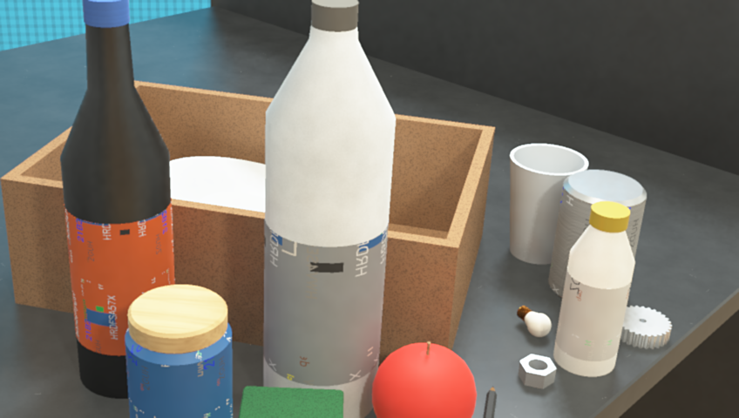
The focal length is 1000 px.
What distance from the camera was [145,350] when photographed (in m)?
0.618

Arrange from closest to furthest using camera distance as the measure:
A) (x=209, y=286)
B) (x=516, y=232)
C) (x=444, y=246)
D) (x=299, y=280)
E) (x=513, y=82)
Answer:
1. (x=299, y=280)
2. (x=444, y=246)
3. (x=209, y=286)
4. (x=516, y=232)
5. (x=513, y=82)

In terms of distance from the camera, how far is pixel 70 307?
86.4 cm

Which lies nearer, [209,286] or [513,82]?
[209,286]

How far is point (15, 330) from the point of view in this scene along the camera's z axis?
2.747ft

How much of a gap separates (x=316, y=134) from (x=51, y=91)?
819mm

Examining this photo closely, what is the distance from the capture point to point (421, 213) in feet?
3.383

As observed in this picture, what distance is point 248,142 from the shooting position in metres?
1.040

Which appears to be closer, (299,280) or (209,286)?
(299,280)

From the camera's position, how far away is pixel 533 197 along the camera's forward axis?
0.951 meters

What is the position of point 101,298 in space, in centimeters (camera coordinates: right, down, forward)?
(-19.4, 6.5, 72.4)

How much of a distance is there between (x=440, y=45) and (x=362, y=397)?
32.14 inches

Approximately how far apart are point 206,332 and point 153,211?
5.14 inches

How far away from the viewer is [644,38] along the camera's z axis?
124.3 centimetres

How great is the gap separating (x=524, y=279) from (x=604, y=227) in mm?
196

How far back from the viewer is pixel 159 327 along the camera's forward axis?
613 mm

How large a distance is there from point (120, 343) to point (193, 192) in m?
0.232

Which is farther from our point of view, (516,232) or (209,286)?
(516,232)

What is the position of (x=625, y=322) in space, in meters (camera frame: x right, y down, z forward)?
(0.224, 0.099, 0.875)

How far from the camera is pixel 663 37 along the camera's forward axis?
1.226 meters

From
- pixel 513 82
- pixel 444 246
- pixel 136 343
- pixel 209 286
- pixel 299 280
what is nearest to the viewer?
pixel 136 343

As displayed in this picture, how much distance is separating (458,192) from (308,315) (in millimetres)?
352

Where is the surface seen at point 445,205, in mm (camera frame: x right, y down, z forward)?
(78, -4, 1021)
